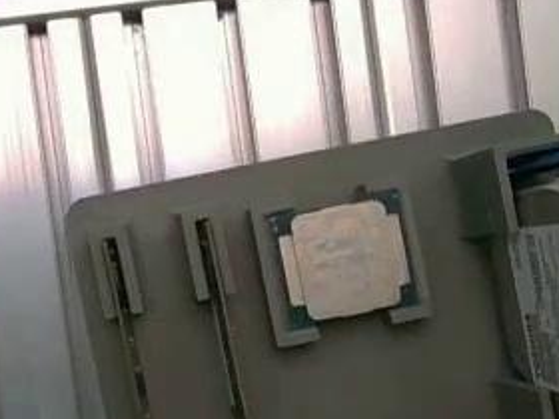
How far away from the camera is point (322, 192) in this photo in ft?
1.087

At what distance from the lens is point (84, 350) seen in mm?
315

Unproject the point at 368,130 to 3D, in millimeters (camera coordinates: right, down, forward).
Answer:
(36, -32, 345)

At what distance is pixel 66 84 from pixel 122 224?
64 mm

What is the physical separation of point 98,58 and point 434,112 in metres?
0.143

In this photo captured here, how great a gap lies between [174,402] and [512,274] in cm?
14.2

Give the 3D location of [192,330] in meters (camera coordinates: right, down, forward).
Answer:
(-0.035, 0.049, 0.317)

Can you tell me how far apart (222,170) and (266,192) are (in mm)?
20

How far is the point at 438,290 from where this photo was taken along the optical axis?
0.337 m

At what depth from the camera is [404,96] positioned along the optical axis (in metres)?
0.349

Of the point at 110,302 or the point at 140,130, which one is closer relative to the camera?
the point at 110,302

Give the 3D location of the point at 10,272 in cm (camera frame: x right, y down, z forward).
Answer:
(-11.1, 2.6, 31.3)

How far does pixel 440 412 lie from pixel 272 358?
0.243ft

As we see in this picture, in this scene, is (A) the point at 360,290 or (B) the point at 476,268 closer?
(A) the point at 360,290

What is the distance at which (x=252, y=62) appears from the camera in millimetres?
338

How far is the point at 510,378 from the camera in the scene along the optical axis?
33.8cm

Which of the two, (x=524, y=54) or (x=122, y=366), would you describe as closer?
(x=122, y=366)

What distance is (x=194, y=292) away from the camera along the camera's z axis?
318 mm

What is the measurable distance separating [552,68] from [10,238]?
240 mm

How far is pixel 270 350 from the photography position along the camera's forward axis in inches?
12.66

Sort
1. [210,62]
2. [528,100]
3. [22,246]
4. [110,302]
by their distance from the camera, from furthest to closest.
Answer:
[528,100] > [210,62] > [22,246] > [110,302]

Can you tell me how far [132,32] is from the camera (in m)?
0.335

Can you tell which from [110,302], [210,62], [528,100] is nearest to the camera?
[110,302]
